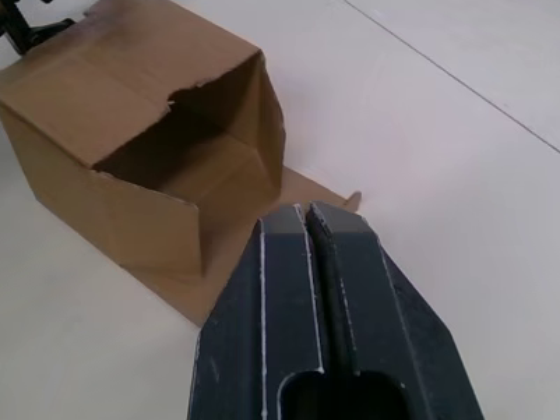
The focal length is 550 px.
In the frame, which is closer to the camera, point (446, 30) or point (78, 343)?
point (78, 343)

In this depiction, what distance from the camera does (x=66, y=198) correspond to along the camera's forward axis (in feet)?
0.79

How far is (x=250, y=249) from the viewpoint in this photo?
75mm

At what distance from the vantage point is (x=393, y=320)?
0.217 feet

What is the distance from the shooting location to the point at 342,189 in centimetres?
28.7

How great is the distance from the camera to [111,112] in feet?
0.73

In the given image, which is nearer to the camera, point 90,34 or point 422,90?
point 90,34

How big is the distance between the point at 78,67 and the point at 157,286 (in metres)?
0.10

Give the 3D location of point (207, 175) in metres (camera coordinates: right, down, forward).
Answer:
(-0.038, -0.018, 0.279)

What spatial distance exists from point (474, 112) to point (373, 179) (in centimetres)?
9.4

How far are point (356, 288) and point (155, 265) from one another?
0.606 ft

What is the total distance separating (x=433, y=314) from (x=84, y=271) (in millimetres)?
210

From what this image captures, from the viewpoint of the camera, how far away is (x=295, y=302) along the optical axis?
2.61 inches

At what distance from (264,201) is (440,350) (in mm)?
208

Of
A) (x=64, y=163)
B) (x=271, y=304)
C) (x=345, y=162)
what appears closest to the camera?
(x=271, y=304)

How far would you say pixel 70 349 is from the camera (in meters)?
0.22

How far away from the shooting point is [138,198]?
0.691 feet

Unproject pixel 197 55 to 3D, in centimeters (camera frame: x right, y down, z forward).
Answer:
(-3.8, -7.1, 24.9)

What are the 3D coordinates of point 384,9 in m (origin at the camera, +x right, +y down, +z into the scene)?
(0.078, -0.151, 0.413)

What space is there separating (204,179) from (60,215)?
0.07 metres

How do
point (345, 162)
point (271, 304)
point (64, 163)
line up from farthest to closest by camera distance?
point (345, 162) > point (64, 163) > point (271, 304)

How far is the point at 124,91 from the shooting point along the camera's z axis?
0.23 m
